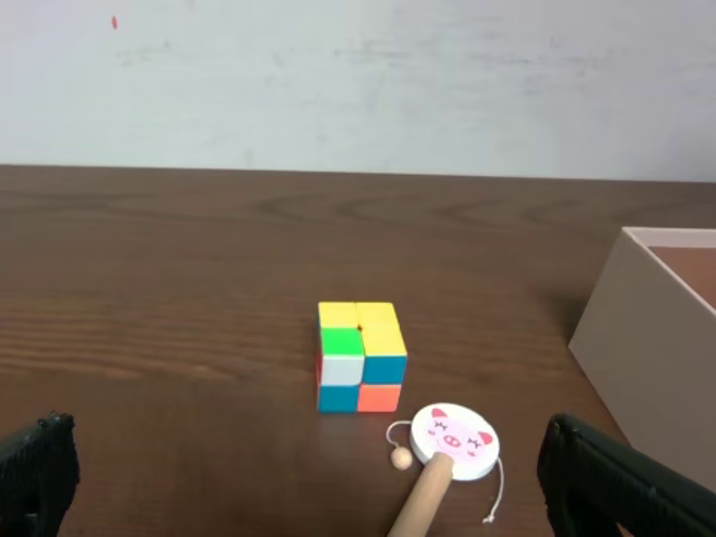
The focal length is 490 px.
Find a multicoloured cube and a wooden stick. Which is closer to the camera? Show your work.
Multicoloured cube: at (363, 357), depth ≈ 27.9 cm
Wooden stick: at (419, 509), depth ≈ 24.2 cm
Comparison: 24.2 < 27.9
Answer: wooden stick
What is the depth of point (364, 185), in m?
0.589
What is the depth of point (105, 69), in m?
0.552
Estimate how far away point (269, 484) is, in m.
0.265
